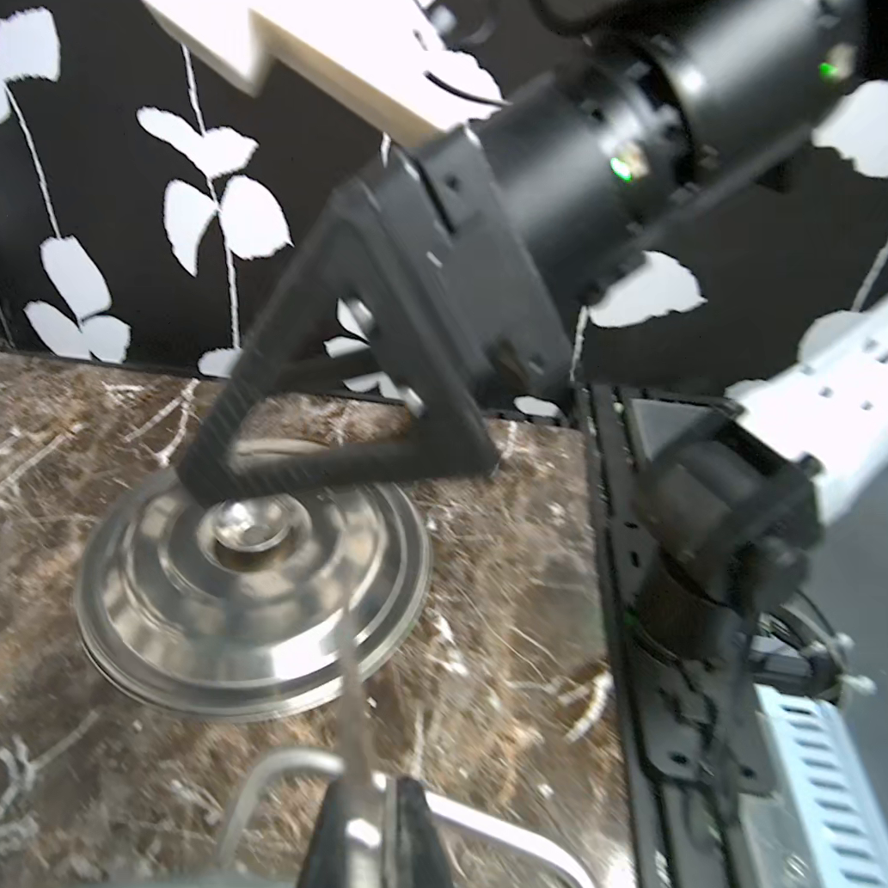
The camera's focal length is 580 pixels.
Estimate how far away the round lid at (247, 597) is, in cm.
41.9
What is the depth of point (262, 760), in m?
0.330
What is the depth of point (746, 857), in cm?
29.9
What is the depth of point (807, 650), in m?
0.390
